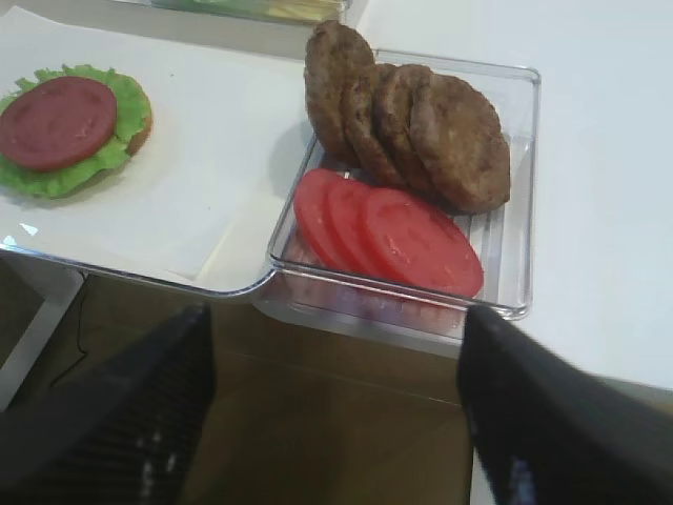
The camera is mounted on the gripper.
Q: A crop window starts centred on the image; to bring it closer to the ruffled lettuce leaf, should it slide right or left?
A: left
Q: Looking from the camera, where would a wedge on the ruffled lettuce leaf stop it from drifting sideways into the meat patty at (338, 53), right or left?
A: right
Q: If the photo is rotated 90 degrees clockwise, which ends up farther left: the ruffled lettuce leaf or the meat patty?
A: the ruffled lettuce leaf
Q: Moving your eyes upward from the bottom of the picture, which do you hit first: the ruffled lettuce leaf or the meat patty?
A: the ruffled lettuce leaf
